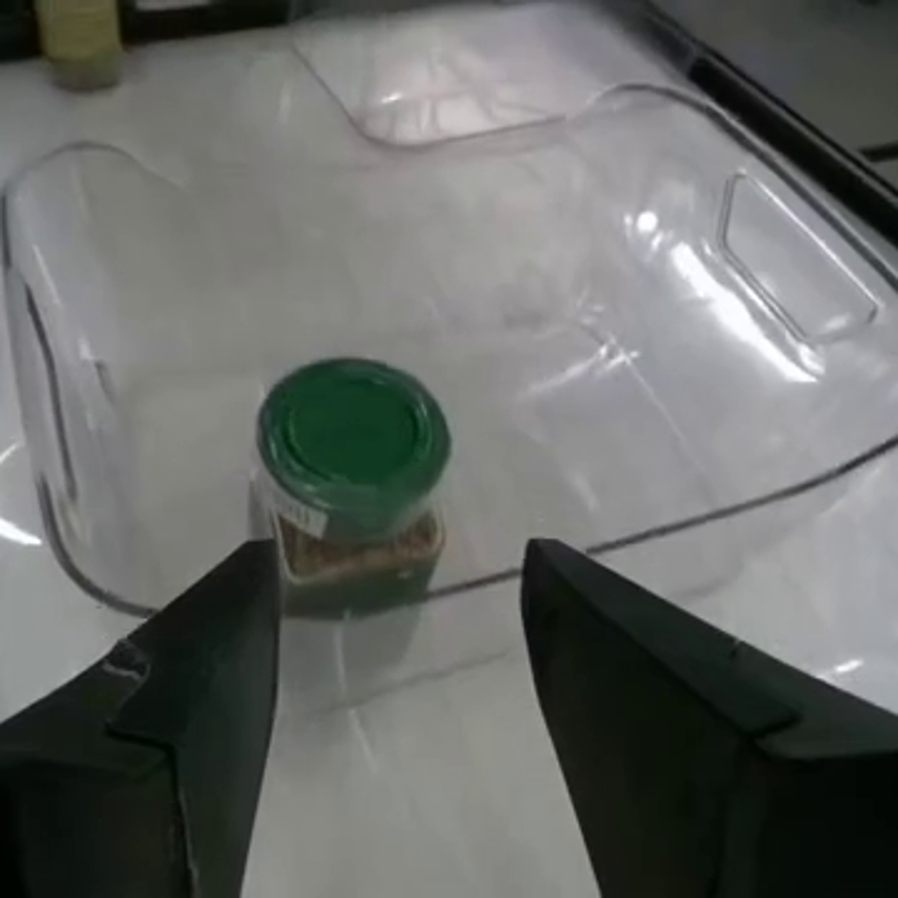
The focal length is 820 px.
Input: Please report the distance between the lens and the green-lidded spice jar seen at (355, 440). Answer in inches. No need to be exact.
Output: 7 inches.
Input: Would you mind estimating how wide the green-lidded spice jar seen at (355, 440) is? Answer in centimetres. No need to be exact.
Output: 4 centimetres.
